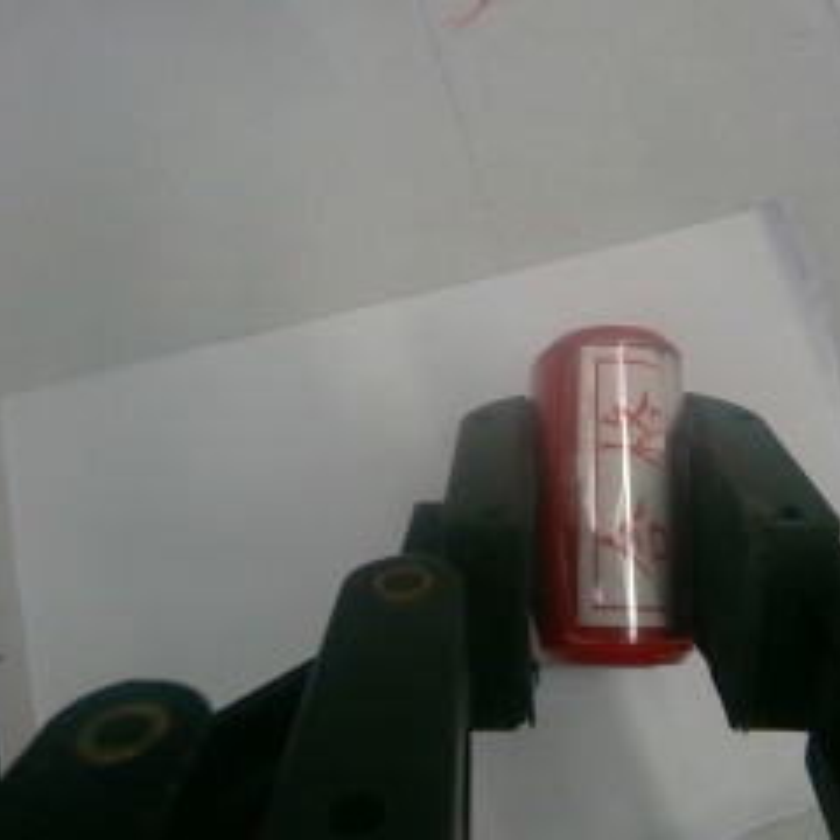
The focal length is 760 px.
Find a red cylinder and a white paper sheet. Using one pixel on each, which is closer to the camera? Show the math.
Red cylinder: pixel (607, 372), depth ~ 9.5 cm
White paper sheet: pixel (222, 467), depth ~ 13.8 cm
Compare the depths: 9.5 < 13.8
Answer: red cylinder
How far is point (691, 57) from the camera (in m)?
0.169
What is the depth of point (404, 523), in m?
0.137
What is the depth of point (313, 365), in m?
0.144
